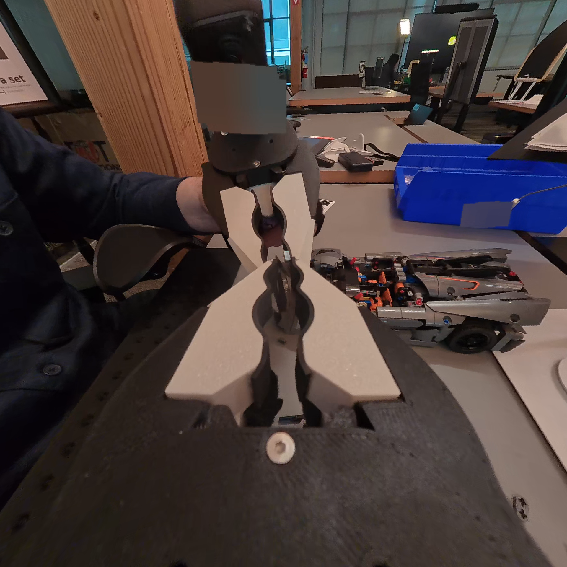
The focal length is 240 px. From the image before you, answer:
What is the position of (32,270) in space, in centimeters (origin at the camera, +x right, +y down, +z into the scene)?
(-26.3, -1.3, 24.9)

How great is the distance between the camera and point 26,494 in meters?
0.175

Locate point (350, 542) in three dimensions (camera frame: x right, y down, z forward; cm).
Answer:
(1.1, 4.2, 3.8)

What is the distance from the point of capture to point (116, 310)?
42.6cm

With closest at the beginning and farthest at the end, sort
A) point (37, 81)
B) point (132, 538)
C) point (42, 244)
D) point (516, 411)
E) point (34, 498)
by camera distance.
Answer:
point (132, 538) < point (34, 498) < point (516, 411) < point (42, 244) < point (37, 81)

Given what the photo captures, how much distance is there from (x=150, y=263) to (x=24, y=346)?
0.470ft

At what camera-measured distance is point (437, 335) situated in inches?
10.15

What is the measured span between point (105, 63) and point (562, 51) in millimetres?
3167

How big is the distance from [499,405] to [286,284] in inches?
9.72

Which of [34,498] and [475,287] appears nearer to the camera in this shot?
[34,498]

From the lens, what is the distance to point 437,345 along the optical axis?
27.8cm

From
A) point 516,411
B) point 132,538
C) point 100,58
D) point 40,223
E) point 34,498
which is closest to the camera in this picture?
point 132,538

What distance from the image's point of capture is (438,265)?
0.905ft

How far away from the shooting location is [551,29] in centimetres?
457.3

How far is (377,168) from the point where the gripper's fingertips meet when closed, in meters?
0.638

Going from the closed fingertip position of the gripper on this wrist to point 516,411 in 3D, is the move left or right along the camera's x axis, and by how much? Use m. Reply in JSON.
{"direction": "right", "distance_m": 0.216}

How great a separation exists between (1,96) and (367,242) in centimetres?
78.6

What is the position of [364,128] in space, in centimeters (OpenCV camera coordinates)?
(37.1, -71.1, 109.4)

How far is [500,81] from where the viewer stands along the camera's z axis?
188.55 inches

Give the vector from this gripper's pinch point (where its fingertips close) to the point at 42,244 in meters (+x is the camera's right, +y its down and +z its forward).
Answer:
(-0.266, -0.029, 0.110)

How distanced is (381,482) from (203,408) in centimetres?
4.2

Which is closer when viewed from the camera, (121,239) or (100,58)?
(121,239)

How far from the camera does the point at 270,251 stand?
17.12 inches

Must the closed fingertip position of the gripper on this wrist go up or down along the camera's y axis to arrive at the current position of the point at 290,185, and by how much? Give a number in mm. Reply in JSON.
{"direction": "up", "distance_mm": 60}

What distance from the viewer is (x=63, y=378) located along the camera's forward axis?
23.0 cm

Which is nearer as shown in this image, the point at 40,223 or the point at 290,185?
the point at 290,185

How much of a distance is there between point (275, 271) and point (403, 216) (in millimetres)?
469
